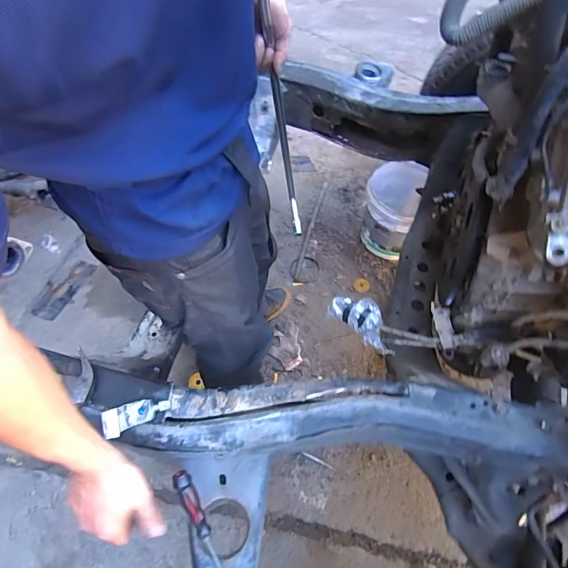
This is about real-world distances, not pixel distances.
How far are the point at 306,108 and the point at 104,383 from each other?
3.242 feet

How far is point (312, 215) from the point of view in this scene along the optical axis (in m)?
1.62

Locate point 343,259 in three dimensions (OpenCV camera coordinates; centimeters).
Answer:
(23.1, -9.6, 150.7)

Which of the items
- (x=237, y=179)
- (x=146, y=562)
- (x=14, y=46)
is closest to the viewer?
(x=14, y=46)

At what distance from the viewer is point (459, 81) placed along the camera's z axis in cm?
118.7

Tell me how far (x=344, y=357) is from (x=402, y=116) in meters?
0.75

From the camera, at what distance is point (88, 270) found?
147.6cm

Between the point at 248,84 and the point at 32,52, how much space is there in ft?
0.77

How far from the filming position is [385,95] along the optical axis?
109.0 centimetres

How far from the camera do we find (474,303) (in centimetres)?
68.6

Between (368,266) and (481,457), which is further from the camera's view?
(368,266)

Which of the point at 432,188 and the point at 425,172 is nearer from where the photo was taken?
the point at 432,188

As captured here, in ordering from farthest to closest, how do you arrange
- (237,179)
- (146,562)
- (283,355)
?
1. (283,355)
2. (146,562)
3. (237,179)

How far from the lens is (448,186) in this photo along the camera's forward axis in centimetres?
104.5

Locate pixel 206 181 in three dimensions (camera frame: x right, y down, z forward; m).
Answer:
(-0.088, -0.117, 0.450)

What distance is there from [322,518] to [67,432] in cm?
88.3

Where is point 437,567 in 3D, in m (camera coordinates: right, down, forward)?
(0.403, 0.741, 1.004)

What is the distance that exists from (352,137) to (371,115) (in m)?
0.15

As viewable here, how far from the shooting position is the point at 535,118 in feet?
1.35

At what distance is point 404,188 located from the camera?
1.46 metres

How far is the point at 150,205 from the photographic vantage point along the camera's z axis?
0.41 metres

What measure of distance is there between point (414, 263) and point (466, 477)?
0.55m

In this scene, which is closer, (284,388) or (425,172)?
(284,388)
